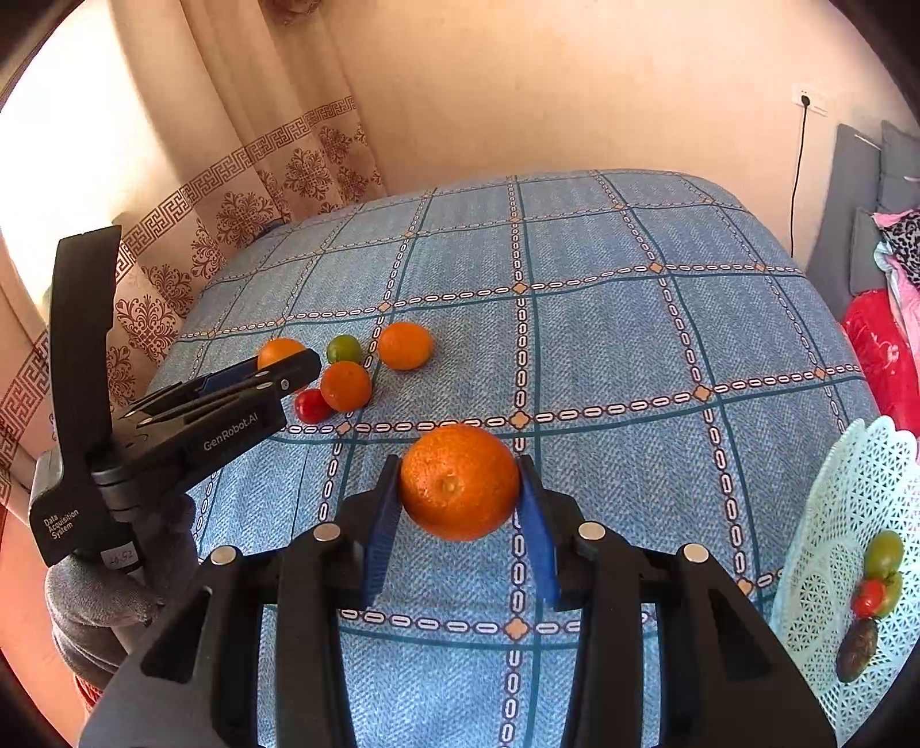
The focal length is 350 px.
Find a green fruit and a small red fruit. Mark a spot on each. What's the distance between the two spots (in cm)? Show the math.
Green fruit: pixel (344, 348), depth ≈ 27.4 cm
Small red fruit: pixel (312, 406), depth ≈ 24.8 cm
Difference across the image ≈ 4.8 cm
Depth difference = 27.4 - 24.8 = 2.6 cm
Distance = √(difference across the image² + depth difference²) = √(4.8² + 2.6²) = 5.5 cm
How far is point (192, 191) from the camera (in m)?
0.470
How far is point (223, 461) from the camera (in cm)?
10.6
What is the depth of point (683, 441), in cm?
18.1
